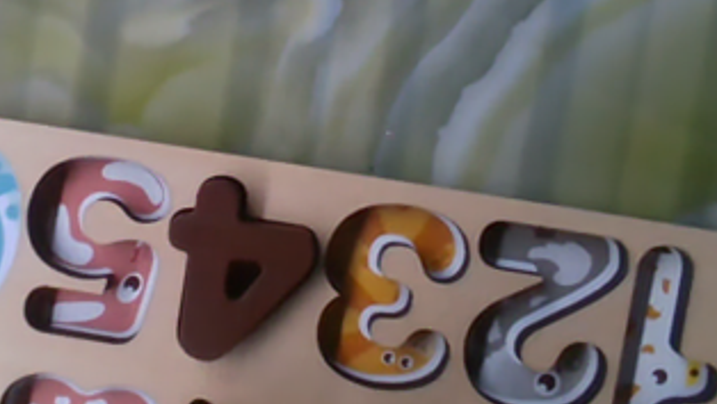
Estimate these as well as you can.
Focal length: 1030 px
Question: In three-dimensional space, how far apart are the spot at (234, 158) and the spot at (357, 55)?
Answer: 4.2 cm

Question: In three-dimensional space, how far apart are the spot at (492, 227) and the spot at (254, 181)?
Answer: 6.2 cm

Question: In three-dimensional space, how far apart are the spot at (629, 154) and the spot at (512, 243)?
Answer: 3.8 cm

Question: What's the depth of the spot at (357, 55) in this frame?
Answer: 27.2 cm

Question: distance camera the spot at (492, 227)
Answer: 27.2 cm

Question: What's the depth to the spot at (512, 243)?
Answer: 27.3 cm

